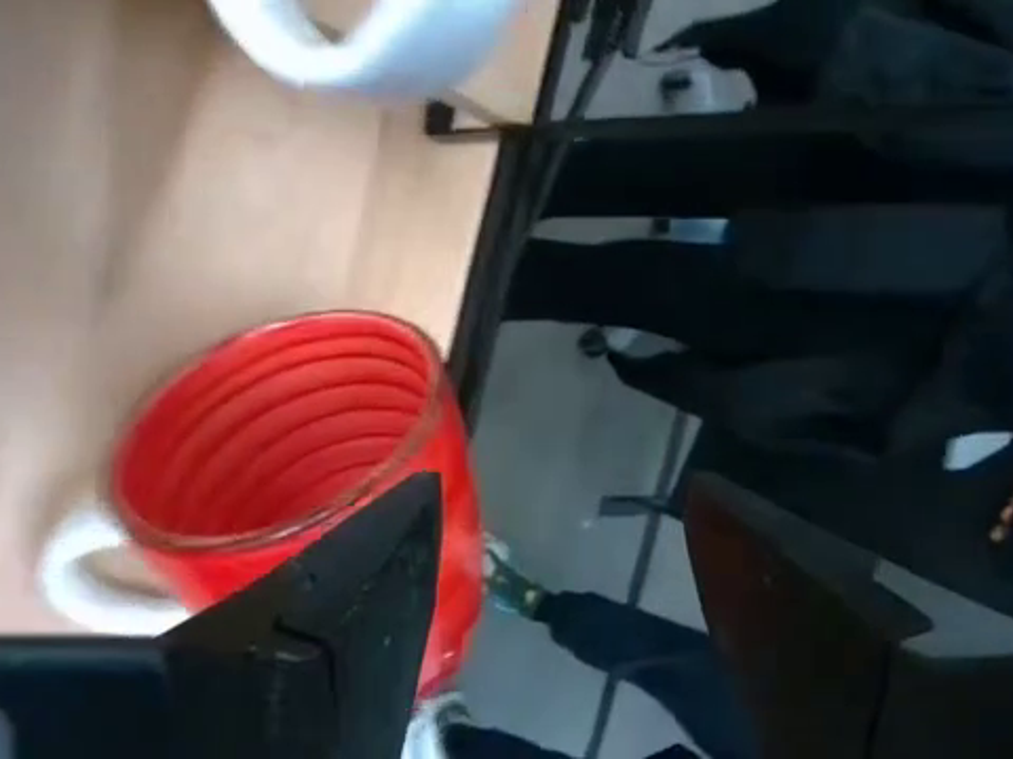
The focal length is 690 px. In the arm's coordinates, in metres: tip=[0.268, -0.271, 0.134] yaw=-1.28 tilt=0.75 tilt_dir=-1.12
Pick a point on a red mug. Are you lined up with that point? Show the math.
Red mug: pixel (288, 475)
Where the gripper would land if lowered straight down: (256, 377)
Gap right in the picture ≈ 0.003 m
Gap up in the picture ≈ -0.028 m
Picture right, in the arm's axes = (cos(yaw), sin(yaw)) = (cos(-1.28), sin(-1.28)) = (0.287, -0.958)
Picture up, in the arm's axes = (-sin(yaw), cos(yaw)) = (0.958, 0.287)
Move = gap right * picture right + gap up * picture up = 0.003 * (0.287, -0.958) + (-0.028) * (0.958, 0.287) = (-0.026, -0.011) m
Goal = tip + move = (0.268, -0.271) + (-0.026, -0.011) = (0.242, -0.282) m
Distance to move = sqrt((-0.026)^2 + (-0.011)^2) = 0.028 m
Lined up (within 0.02 m)? 0.028 >= 0.02, so no
